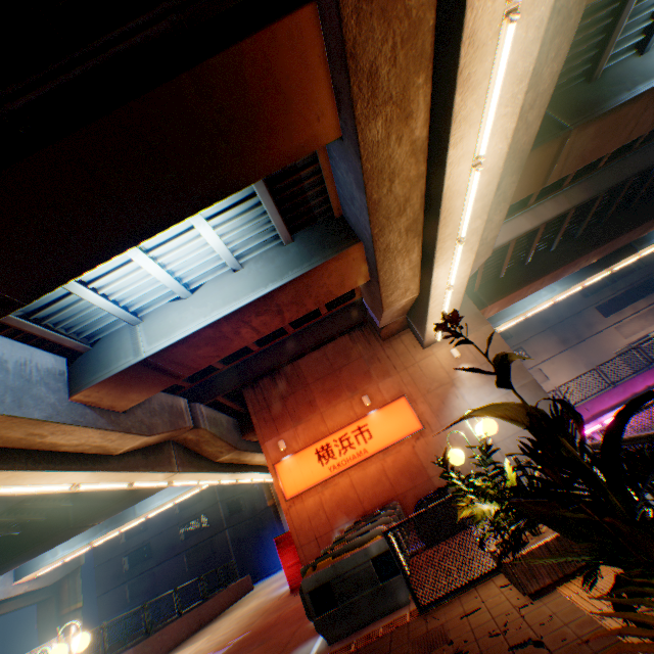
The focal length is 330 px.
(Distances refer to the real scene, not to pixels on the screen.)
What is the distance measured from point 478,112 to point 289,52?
3.28 meters

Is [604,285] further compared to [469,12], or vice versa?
[604,285]

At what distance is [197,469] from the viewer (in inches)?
639

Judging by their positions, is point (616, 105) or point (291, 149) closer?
point (291, 149)

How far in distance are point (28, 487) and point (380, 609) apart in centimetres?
1040

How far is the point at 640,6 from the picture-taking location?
899 centimetres

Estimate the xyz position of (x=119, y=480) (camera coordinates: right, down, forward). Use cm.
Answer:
(-794, 588, 1249)

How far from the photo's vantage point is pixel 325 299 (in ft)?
36.6

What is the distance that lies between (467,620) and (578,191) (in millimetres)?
20517

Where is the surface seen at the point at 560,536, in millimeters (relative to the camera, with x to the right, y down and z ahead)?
(2893, 2601, 4051)

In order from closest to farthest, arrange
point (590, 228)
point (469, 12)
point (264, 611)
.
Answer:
1. point (469, 12)
2. point (264, 611)
3. point (590, 228)

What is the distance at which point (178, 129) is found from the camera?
5211 mm

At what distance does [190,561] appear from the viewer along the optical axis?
3706 cm

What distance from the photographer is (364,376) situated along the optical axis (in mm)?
15719

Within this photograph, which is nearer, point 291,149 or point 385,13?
point 385,13

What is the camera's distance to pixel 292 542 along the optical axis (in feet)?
45.0

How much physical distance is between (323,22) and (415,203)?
405 centimetres

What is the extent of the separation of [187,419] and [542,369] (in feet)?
125

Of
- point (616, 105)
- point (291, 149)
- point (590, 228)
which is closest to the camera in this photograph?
point (291, 149)

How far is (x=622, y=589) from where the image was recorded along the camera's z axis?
4.54 feet

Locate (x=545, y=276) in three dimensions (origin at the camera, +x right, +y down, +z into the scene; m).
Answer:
(12.96, -3.00, 19.42)

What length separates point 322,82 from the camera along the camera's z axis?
5559mm

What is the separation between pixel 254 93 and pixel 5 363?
8890mm
